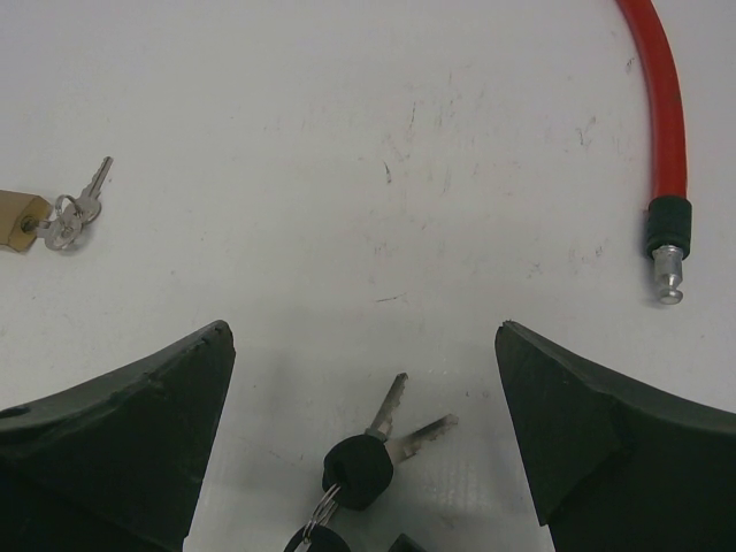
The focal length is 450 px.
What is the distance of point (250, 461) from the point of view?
174mm

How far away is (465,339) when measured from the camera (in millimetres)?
188

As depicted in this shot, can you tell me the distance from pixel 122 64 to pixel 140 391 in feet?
0.884

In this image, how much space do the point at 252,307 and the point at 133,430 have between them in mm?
116

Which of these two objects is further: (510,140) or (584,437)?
(510,140)

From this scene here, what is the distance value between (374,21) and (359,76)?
49 mm

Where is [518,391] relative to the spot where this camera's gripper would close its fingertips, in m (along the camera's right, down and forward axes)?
(0.045, 0.015, -0.019)

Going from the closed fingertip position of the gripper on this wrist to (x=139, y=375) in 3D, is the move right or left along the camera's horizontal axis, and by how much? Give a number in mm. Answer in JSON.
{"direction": "left", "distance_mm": 48}

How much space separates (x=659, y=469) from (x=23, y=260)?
0.885ft

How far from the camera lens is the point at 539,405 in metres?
0.113

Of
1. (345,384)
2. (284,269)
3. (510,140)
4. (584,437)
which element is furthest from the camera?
(510,140)

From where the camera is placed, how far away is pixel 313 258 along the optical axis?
0.210m

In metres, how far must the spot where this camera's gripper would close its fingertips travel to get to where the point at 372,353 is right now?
0.041

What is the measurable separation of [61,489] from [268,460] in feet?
0.375

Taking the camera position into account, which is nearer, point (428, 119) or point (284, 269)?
point (284, 269)

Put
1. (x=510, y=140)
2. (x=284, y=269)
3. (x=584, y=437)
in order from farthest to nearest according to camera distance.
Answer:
1. (x=510, y=140)
2. (x=284, y=269)
3. (x=584, y=437)

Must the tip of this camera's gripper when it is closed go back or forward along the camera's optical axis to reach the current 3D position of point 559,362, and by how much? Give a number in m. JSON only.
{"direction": "back", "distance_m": 0.045}

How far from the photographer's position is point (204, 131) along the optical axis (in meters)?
0.249

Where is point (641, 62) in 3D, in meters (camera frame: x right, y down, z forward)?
(0.151, -0.120, 0.246)

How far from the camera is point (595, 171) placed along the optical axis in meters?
0.218

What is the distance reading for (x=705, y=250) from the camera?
0.644 ft

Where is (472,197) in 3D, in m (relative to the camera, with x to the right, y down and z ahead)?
(0.050, -0.040, 0.217)

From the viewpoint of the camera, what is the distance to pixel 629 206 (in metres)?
0.208

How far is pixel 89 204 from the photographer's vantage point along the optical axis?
23.0 centimetres

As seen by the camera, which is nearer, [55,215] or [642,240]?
[642,240]

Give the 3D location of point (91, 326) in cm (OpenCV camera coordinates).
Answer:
(-12.8, 2.2, 20.4)
